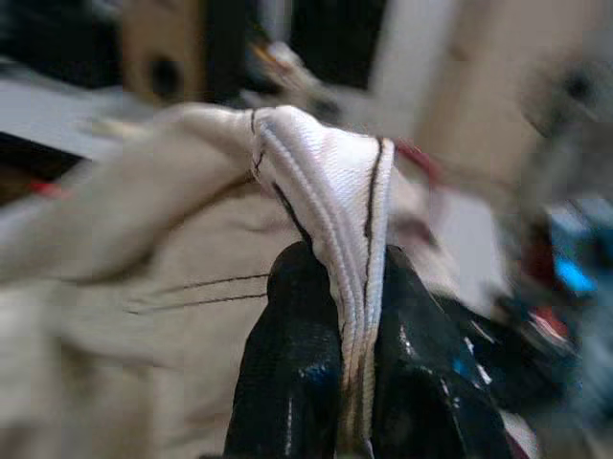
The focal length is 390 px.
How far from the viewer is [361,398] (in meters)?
0.061

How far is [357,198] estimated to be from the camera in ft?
0.224

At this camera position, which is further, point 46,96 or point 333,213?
point 46,96

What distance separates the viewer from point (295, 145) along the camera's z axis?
2.81 inches

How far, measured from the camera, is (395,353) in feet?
0.184

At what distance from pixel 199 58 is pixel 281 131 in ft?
3.171

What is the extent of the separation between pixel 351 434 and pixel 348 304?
0.81 inches

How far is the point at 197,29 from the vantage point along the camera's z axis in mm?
890

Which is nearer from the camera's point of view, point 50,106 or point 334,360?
point 334,360

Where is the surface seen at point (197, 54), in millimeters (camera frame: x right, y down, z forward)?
(-262, -416, 913)

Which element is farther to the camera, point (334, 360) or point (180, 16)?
point (180, 16)

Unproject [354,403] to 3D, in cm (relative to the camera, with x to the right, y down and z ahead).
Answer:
(0.7, 2.7, 6.1)

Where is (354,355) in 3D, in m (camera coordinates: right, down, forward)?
(0.007, 0.020, 0.062)

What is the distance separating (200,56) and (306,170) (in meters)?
0.977

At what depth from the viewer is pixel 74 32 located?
951mm

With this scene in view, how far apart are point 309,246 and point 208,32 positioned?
1.001 m

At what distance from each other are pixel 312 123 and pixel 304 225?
0.020m

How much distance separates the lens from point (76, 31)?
94.8 centimetres

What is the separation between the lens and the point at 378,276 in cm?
6.4

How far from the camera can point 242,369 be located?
2.40 inches

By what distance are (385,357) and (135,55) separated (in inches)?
42.93
